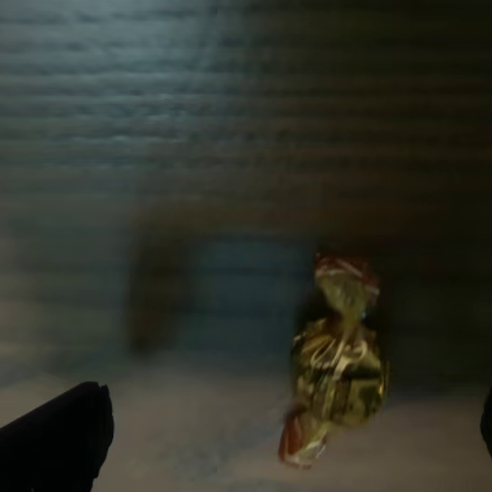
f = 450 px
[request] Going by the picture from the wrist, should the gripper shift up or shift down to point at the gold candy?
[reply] up
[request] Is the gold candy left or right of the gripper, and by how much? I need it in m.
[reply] right 0.007 m
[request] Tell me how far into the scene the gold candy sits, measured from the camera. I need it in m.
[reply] 0.092 m
